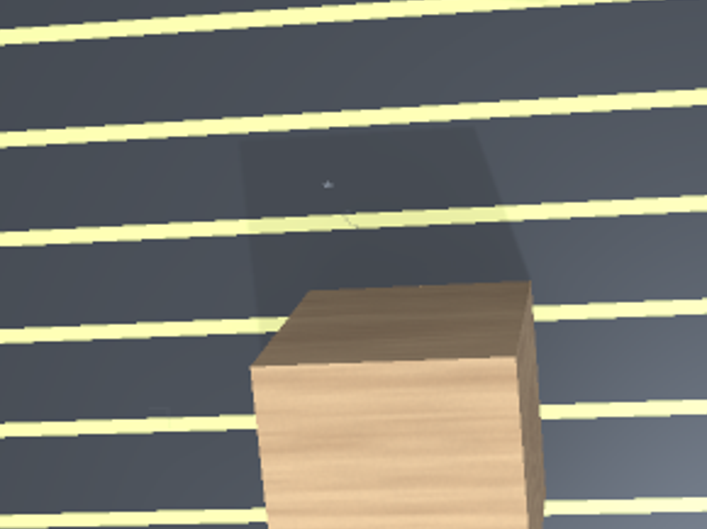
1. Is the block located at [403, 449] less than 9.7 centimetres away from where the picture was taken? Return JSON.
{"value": false}
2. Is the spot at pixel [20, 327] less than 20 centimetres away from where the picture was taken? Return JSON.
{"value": false}
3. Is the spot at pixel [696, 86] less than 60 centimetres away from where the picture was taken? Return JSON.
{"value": true}
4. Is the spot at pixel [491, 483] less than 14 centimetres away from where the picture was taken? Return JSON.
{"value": false}
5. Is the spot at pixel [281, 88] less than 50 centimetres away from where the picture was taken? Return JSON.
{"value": true}
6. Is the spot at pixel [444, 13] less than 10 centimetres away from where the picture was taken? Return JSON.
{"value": false}
